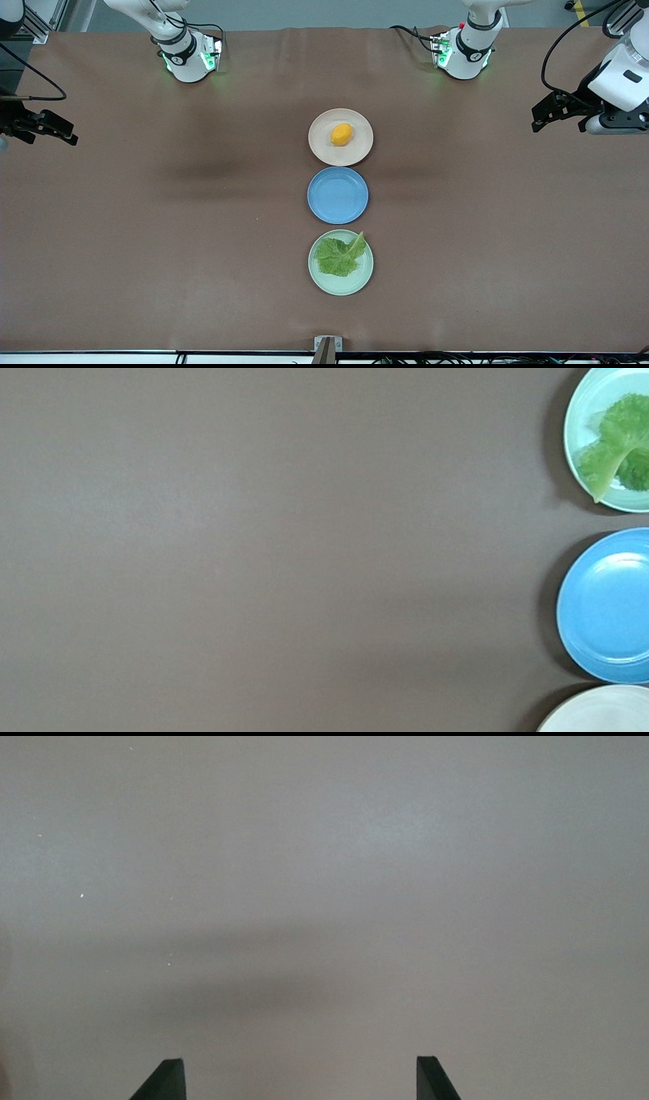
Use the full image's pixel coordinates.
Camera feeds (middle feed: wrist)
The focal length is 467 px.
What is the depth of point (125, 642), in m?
0.608
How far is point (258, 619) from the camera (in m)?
0.602
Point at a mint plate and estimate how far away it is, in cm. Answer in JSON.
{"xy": [593, 396], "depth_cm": 55.5}
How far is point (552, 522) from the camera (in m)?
0.585
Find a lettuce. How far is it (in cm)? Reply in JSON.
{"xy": [629, 430], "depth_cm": 55.5}
